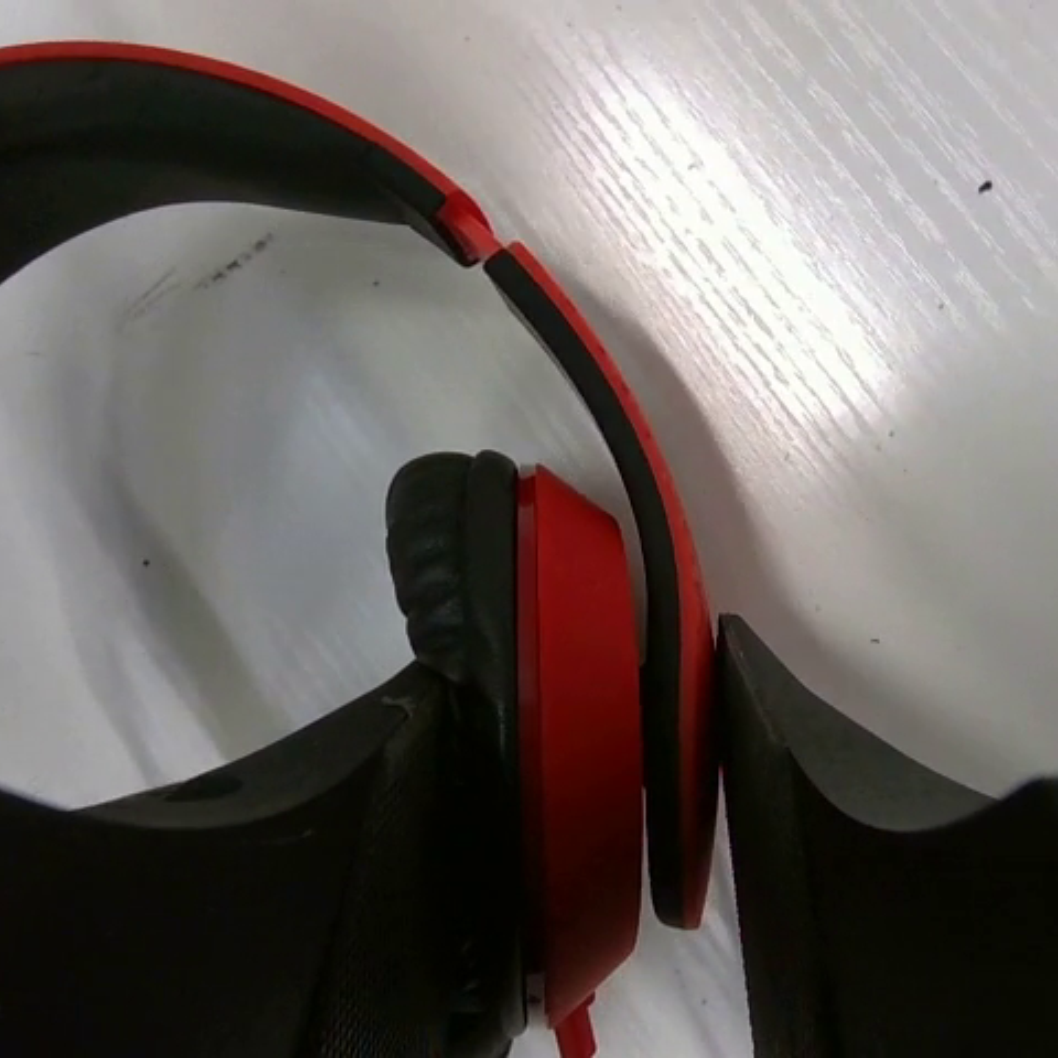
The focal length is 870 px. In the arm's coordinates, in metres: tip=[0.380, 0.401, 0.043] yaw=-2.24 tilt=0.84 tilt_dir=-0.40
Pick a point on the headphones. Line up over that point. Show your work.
Headphones: at (45, 142)
Spot straight below the gripper: (657, 605)
Error right in the image: about -0.097 m
Error up in the image: about 0.085 m
Image right, in the arm's axes = (cos(yaw), sin(yaw)) = (cos(-2.24), sin(-2.24)) = (-0.620, -0.784)
Image up, in the arm's axes = (-sin(yaw), cos(yaw)) = (0.784, -0.620)
Move = error right * image right + error up * image up = -0.097 * (-0.620, -0.784) + 0.085 * (0.784, -0.620) = (0.127, 0.023) m
New position = tip + move = (0.380, 0.401) + (0.127, 0.023) = (0.507, 0.424) m
Distance to move = sqrt(0.127^2 + 0.023^2) = 0.129 m
Lined up already (within 0.02 m)? 0.129 >= 0.02, so no
